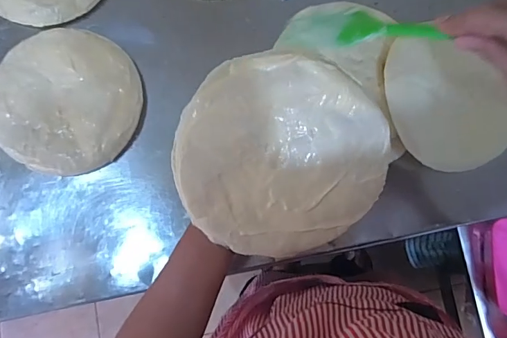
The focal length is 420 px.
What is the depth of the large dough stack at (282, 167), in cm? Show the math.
Edge pixels: (171, 153), (392, 153)
Real span ≈ 20.7 cm
Apparent span = 392 - 171 = 221 px
Depth = focal length * real span / apparent span = 420 * 20.7 / 221 = 39.3 cm
